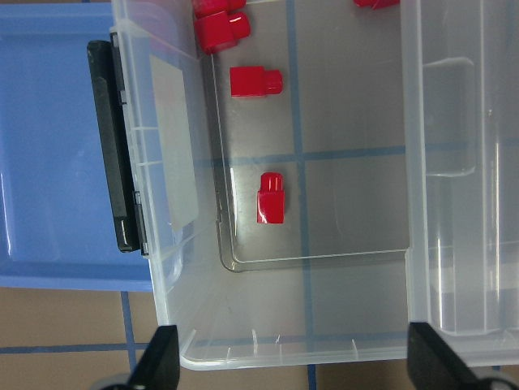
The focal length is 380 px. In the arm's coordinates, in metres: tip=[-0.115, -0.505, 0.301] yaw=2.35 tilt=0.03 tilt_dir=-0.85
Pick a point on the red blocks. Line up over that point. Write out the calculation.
Red blocks: at (272, 197)
Where the gripper would land: (282, 219)
Offset right in the image ~ -0.011 m
Offset up in the image ~ 0.025 m
Image right, in the arm's axes = (cos(yaw), sin(yaw)) = (cos(2.35), sin(2.35)) = (-0.703, 0.711)
Image up, in the arm's axes = (-sin(yaw), cos(yaw)) = (-0.711, -0.703)
Move = offset right * image right + offset up * image up = -0.011 * (-0.703, 0.711) + 0.025 * (-0.711, -0.703) = (-0.010, -0.025) m
Goal = tip + move = (-0.115, -0.505) + (-0.010, -0.025) = (-0.125, -0.530) m
Length of the move = sqrt((-0.010)**2 + (-0.025)**2) = 0.027 m
Lined up before moving (within 0.02 m)? 0.027 >= 0.02, so no
